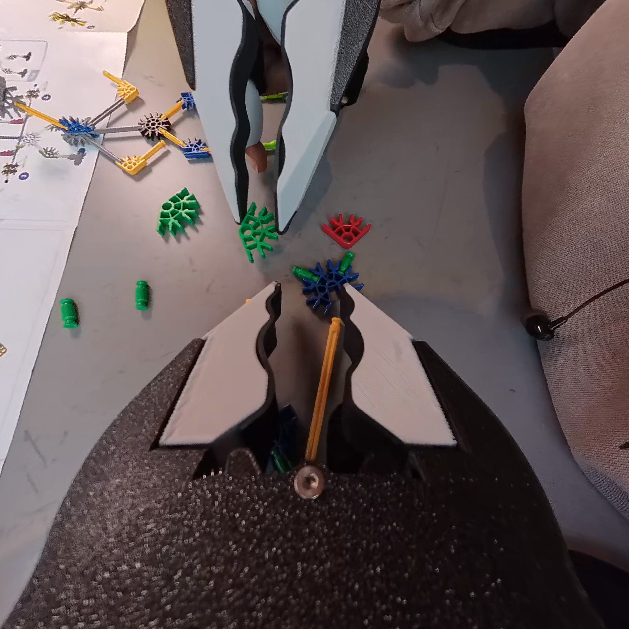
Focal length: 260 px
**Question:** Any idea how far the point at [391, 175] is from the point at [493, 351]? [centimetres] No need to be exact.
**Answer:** 14 cm.

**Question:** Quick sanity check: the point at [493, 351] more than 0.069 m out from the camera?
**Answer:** Yes.

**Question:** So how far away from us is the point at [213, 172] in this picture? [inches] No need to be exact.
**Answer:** 8 in.

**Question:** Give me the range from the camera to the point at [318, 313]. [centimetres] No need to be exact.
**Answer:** 17 cm.

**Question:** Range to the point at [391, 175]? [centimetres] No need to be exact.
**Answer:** 20 cm.

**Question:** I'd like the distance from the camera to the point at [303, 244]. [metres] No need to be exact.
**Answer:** 0.18 m.

